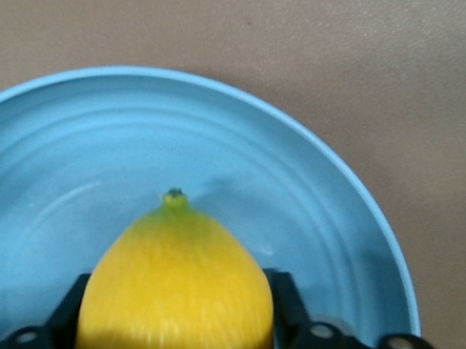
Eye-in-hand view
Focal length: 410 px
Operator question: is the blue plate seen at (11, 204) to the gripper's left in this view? yes
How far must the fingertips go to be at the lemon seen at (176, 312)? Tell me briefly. The lemon seen at (176, 312) is located 65 mm from the end effector's fingertips.
